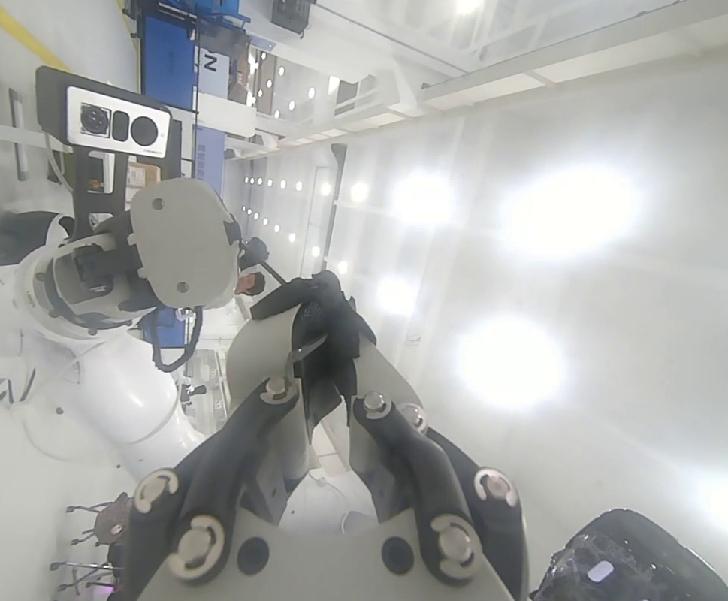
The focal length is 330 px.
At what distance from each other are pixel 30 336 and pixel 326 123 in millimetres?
6752

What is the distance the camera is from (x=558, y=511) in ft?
11.091

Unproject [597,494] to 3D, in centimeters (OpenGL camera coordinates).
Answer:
(205.7, -174.6, -311.6)

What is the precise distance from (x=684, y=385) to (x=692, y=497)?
2.718 ft

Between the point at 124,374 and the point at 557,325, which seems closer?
the point at 124,374

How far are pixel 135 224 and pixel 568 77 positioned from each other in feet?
17.086

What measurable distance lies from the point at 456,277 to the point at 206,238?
4.824 meters

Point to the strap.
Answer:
[302,351]

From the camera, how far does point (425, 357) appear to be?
5011mm

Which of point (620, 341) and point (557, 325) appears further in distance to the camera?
point (557, 325)

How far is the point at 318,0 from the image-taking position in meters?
4.830

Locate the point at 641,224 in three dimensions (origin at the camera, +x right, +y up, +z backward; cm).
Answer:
(231.7, 62.9, -311.5)

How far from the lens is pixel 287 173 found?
272.88 inches

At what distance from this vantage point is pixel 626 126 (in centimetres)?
339.8

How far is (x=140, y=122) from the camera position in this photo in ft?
0.681

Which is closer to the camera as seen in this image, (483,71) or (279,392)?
(279,392)

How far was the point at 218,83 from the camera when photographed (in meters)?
5.202

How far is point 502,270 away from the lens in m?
4.219
